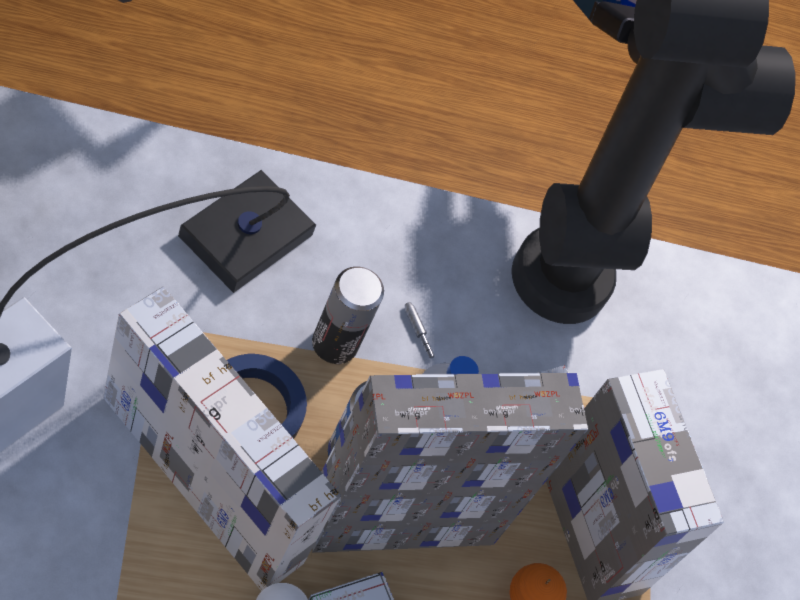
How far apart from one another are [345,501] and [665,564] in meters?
0.34

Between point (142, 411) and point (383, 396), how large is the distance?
315mm

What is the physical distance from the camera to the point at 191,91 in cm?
287.0

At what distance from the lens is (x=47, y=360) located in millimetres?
1551

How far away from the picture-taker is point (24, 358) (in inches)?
60.89

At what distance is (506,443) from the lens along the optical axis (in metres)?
1.47

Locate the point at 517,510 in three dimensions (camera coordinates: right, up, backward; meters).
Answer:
(0.119, -0.214, -1.633)

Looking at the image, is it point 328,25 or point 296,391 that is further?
point 328,25

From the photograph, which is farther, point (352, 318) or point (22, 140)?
point (22, 140)

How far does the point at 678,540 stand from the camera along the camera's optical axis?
1563mm

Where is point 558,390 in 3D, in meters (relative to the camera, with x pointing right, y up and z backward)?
(0.146, -0.083, -1.477)

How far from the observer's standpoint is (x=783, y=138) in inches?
124.12

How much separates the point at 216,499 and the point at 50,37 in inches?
58.60

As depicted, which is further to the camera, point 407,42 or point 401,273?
point 407,42

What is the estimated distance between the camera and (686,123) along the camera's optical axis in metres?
1.63

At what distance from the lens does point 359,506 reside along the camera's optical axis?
5.134ft

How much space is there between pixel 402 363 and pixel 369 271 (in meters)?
0.15
